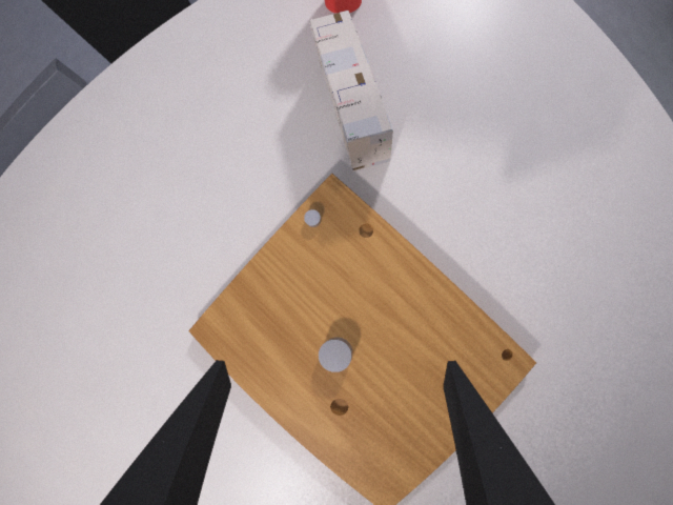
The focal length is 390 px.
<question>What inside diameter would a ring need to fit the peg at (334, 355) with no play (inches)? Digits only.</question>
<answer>0.8</answer>
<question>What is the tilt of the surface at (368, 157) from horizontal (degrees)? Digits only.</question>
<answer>90</answer>
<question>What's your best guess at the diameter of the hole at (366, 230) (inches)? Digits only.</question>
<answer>0.4</answer>
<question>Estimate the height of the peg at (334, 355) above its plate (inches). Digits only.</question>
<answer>0.6</answer>
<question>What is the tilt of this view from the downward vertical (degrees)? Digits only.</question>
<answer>9</answer>
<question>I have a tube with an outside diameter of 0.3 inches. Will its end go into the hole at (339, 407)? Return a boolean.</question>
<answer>true</answer>
